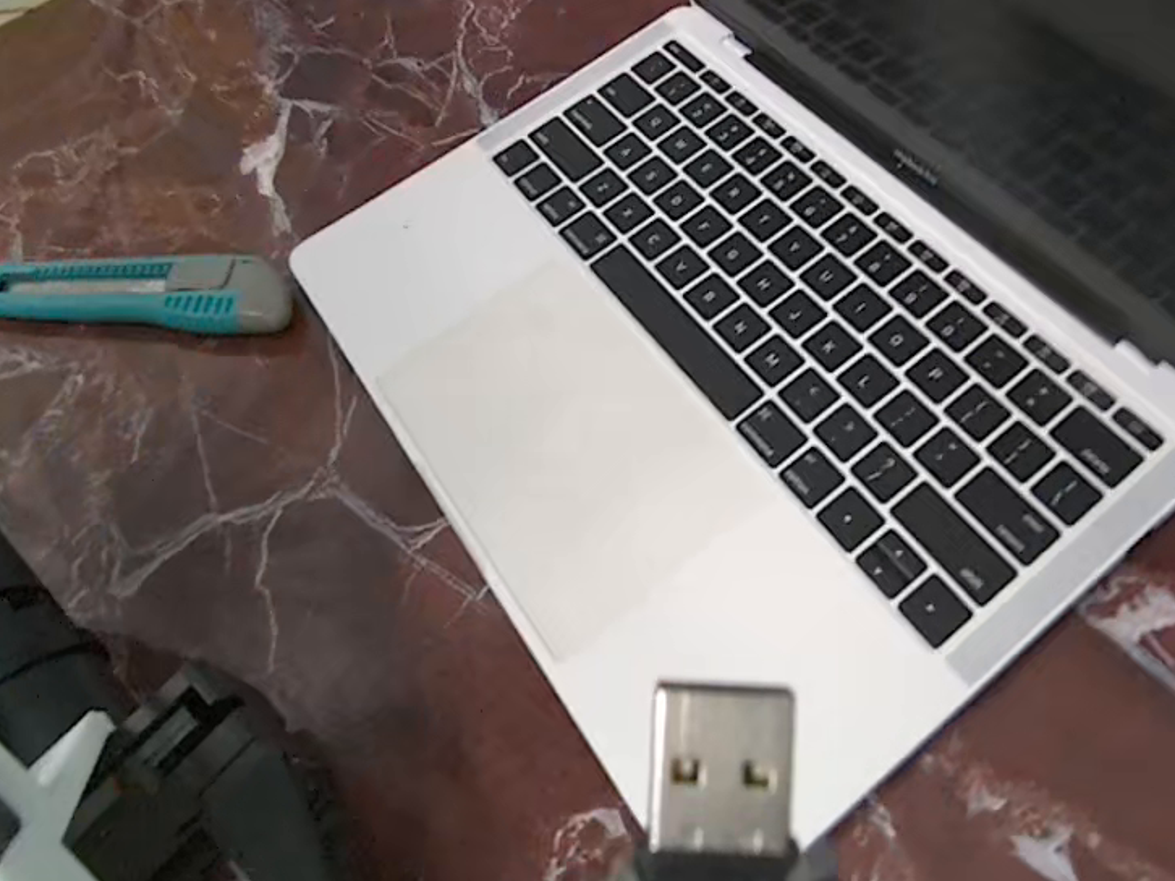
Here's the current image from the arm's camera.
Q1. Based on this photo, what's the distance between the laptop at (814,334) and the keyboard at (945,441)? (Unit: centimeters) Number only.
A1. 6.2

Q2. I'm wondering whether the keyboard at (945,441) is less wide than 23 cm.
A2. yes

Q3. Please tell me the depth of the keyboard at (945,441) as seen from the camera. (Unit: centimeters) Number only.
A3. 35.9

